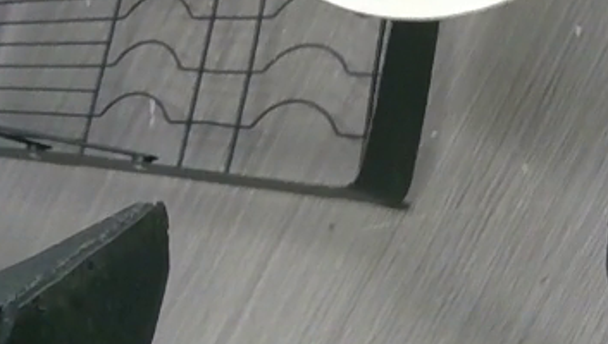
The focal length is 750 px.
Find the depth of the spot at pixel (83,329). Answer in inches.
4.5in

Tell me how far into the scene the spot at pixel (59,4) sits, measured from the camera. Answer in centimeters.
58.6cm

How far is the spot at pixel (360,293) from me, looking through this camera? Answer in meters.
0.412m

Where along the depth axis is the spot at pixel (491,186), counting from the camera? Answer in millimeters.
383mm

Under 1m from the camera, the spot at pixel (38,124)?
Yes

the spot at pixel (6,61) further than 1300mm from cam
No

